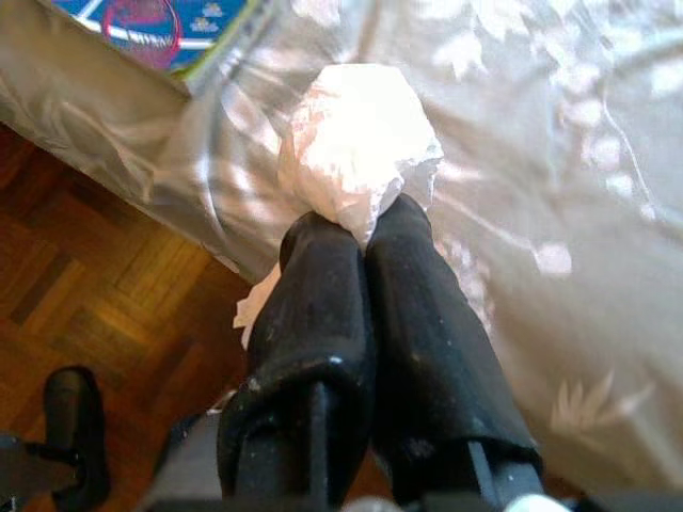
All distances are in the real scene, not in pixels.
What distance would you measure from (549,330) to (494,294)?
0.149 ft

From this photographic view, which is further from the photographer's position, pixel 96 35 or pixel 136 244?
pixel 136 244

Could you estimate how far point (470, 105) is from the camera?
284mm

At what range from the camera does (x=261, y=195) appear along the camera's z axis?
0.940 feet

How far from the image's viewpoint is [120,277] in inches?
26.82

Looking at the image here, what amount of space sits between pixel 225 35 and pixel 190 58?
0.03 meters

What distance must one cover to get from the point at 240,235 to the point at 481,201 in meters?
0.17

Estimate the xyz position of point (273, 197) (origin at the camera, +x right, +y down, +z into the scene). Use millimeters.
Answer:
(-44, -37, 286)

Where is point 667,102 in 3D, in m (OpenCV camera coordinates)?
(0.227, -0.105, 0.292)

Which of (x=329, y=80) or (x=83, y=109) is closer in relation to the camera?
(x=329, y=80)

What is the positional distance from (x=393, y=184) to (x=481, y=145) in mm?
233

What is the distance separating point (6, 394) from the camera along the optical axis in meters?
0.66

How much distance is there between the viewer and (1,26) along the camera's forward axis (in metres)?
0.27

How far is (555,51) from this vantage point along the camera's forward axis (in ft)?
0.95

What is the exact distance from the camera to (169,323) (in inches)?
26.69

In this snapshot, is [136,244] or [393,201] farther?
[136,244]

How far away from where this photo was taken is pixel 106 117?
0.924 feet

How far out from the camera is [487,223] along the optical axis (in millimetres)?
283

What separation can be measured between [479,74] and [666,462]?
29.9 centimetres

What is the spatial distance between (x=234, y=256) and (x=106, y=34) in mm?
158

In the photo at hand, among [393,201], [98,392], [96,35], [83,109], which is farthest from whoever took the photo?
[98,392]

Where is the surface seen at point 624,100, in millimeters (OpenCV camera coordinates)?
(197, -106, 291)

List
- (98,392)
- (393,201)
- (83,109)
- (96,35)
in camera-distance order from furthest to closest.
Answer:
(98,392), (83,109), (96,35), (393,201)
